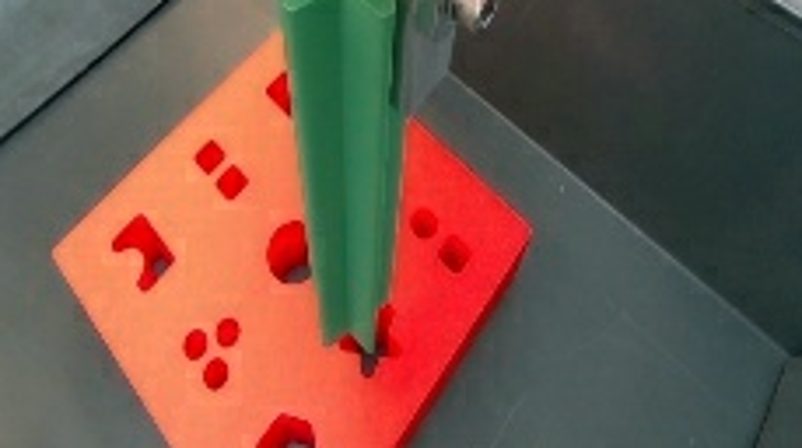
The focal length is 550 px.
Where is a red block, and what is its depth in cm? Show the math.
Position in the image: (194, 271)
Endpoints: (144, 160), (411, 427)
Size in pixels = sqrt((411 - 144)**2 + (427 - 160)**2) = 378 px
True size ~ 23.0 cm
Distance from the camera = focal length * true size / size in pixels = 550 * 23.0 / 378 = 33.5 cm
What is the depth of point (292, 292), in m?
0.348
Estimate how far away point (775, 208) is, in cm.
33.8
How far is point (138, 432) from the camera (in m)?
0.360
